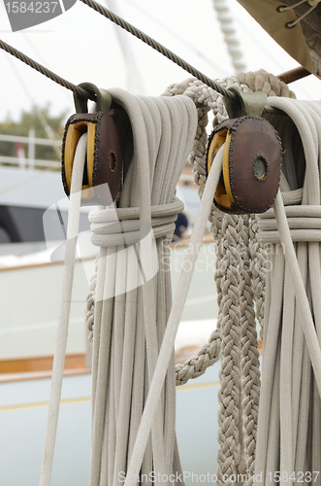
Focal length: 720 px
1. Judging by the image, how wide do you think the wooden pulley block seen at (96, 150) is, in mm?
84 mm.
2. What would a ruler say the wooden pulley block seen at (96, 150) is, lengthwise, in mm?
177 mm.
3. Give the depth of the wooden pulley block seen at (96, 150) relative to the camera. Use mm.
1026 mm.
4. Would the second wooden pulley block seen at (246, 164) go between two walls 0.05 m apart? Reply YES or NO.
NO.
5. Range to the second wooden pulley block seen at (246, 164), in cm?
104.8 cm.
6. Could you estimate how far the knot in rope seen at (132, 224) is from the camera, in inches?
45.0 in.
